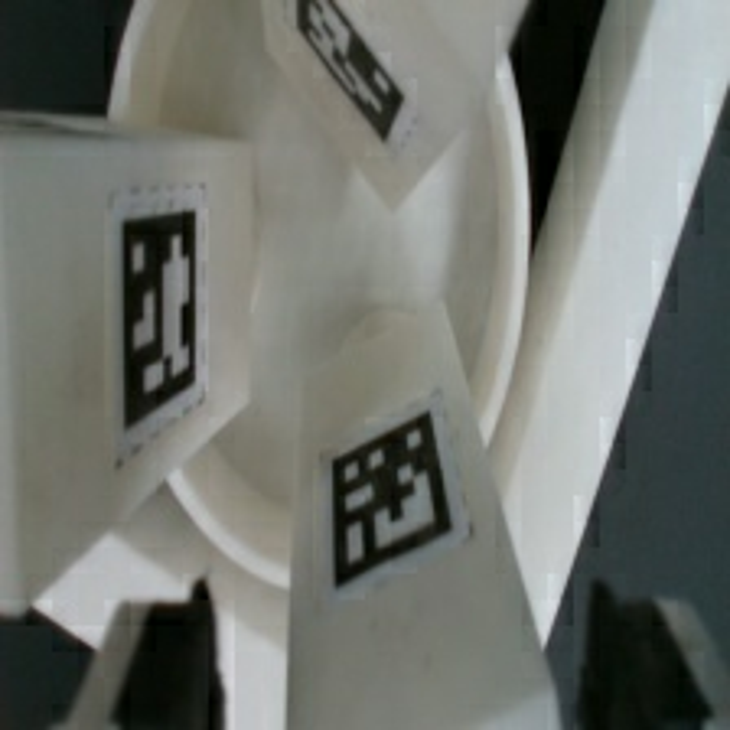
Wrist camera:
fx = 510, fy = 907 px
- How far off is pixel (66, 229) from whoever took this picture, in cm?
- 7.3 cm.
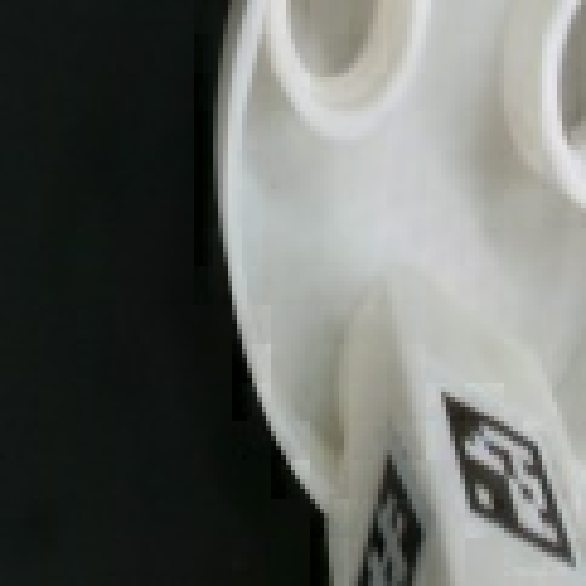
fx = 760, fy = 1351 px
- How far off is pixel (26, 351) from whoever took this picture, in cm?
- 18.4 cm.
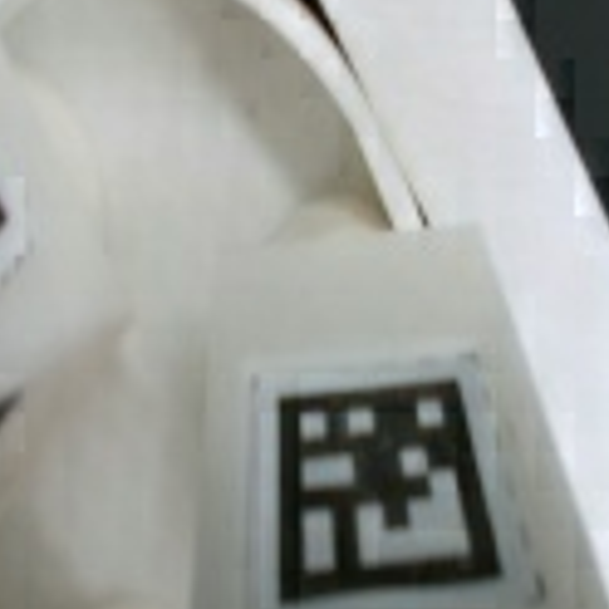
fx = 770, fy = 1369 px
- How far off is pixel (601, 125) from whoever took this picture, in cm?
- 14.5 cm.
